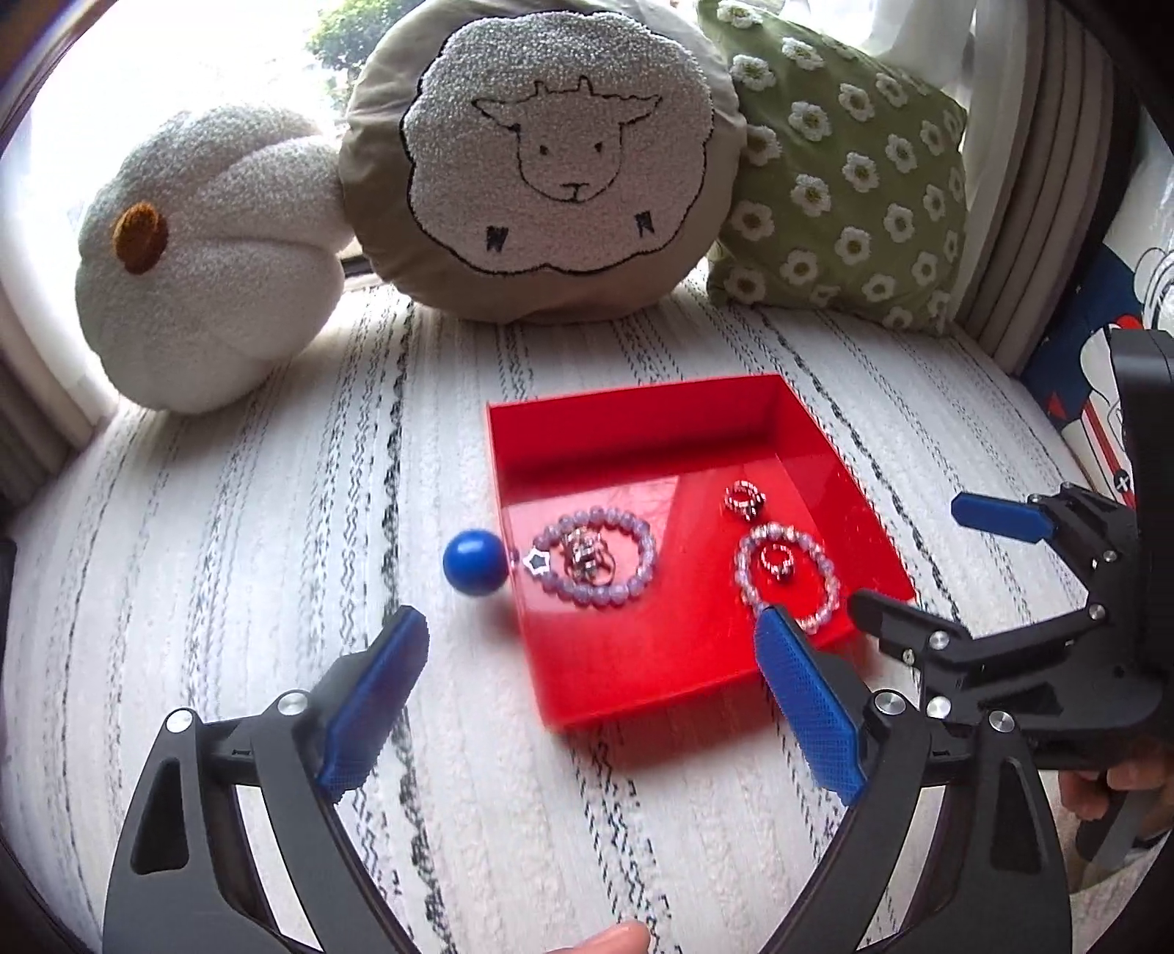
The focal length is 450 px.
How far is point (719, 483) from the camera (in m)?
0.29
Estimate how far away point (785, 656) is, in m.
0.09
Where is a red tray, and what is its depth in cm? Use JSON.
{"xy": [658, 452], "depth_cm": 30.3}
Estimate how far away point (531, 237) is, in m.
0.31
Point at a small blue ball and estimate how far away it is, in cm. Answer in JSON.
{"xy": [475, 555], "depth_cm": 20.5}
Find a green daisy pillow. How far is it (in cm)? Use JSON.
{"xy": [850, 190], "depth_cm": 32.4}
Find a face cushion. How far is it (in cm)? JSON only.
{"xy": [540, 164], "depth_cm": 26.5}
